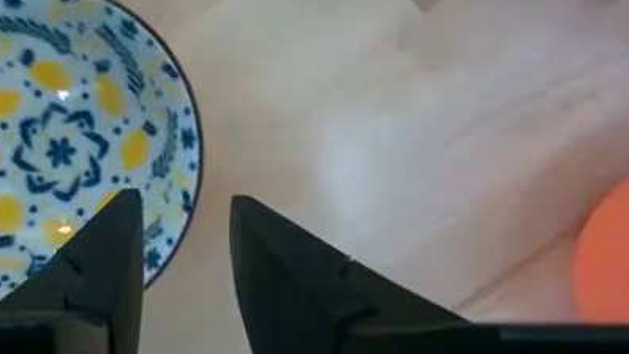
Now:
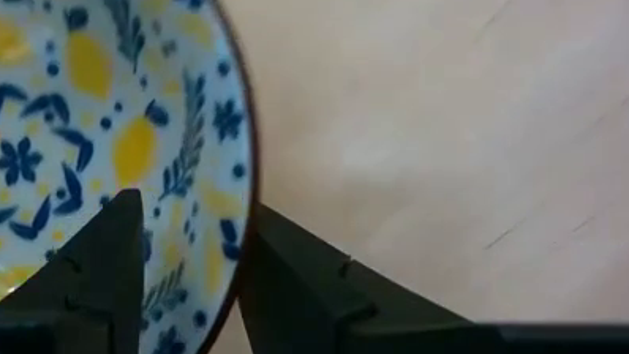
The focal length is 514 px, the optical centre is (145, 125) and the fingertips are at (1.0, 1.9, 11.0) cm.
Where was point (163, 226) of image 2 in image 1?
[151, 195]
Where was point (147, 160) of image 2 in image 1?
[143, 155]
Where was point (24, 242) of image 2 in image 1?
[62, 203]
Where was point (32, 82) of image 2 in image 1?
[71, 102]
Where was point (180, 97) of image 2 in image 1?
[164, 120]
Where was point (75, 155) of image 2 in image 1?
[97, 149]
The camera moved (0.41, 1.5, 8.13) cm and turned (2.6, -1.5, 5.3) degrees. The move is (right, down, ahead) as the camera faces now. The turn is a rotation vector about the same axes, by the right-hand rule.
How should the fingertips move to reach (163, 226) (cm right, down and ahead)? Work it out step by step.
Same point in image 1: (151, 195)
Lens distortion: small
Without the rotation = (151, 195) rotated by (-2.6, 1.5, -5.3) degrees = (172, 217)
Shift in x = 172 - 163 = 9 px, too small to triangulate
Estimated depth ≈ 11.8 cm
Right of the camera = (x - centre x) × depth / focal length = (163 - 145) × 11.8 / 514 = 0.4 cm
Down from the camera = (y - centre y) × depth / focal length = (226 - 125) × 11.8 / 514 = 2.3 cm
From the fingertips = (right, down, depth) - fingertips = (0.4, 2.3, 11.8) - (1.0, 1.9, 11.0) = (-0.6, 0.4, 0.8) cm
Between the fingers? maybe
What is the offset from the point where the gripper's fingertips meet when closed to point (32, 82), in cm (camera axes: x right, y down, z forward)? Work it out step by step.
Same point in image 1: (71, 102)
Lens distortion: small
Without the rotation = (71, 102) rotated by (-2.6, 1.5, -5.3) degrees = (84, 132)
Shift in x = 84 - 32 = 52 px
Pixels from centre = 84 - 145 = -61 px
Depth = (focal length × move right - pixels from centre × move ahead) / shift = (514 × 0.41 - (-61) × 8.13) / 52 = (210.74 - (-495.93)) / 52 = 706.67 / 52 = 13.6 cm
Right of the camera = (x - centre x) × depth / focal length = (32 - 145) × 13.6 / 514 = -3.0 cm
Down from the camera = (y - centre y) × depth / focal length = (82 - 125) × 13.6 / 514 = -1.1 cm
From the fingertips = (right, down, depth) - fingertips = (-3.0, -1.1, 13.6) - (1.0, 1.9, 11.0) = (-4.0, -3.0, 2.6) cm
Between the fingers? no
